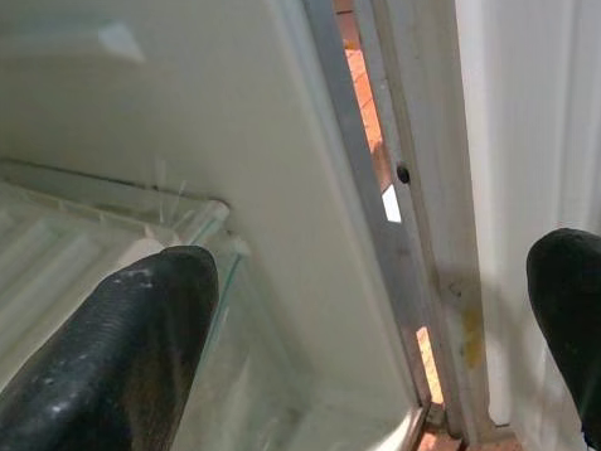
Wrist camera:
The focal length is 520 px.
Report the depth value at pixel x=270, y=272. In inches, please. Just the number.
13.1
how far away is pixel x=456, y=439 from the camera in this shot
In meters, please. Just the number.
0.412
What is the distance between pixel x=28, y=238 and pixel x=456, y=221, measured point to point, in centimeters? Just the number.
21.2
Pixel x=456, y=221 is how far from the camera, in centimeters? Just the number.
22.8
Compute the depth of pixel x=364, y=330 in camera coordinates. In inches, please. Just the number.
13.2
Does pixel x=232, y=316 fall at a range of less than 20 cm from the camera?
No
